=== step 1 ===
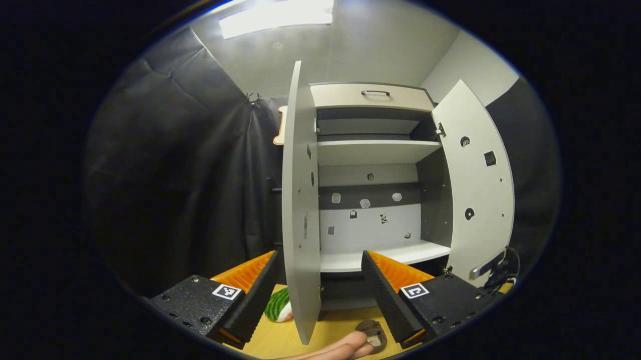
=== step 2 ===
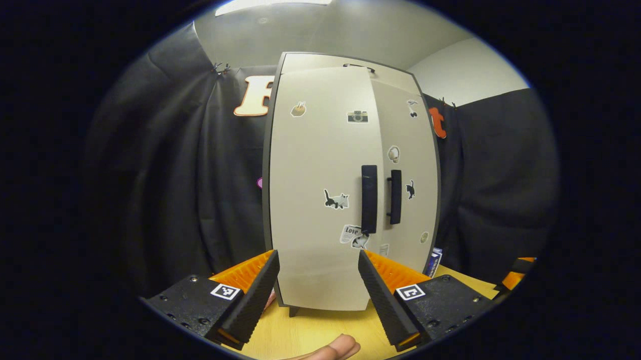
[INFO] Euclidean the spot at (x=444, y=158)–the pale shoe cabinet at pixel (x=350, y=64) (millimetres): 992
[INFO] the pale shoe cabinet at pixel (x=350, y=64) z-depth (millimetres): 471
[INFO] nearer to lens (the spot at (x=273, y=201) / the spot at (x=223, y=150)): spot at (x=273, y=201)
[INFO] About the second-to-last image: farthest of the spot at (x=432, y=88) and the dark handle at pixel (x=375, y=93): spot at (x=432, y=88)
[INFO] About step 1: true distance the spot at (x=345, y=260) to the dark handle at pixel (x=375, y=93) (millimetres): 734
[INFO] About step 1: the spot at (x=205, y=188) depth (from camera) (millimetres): 543
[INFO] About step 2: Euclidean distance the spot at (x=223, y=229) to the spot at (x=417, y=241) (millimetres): 822
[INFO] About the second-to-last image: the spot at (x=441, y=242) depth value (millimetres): 455
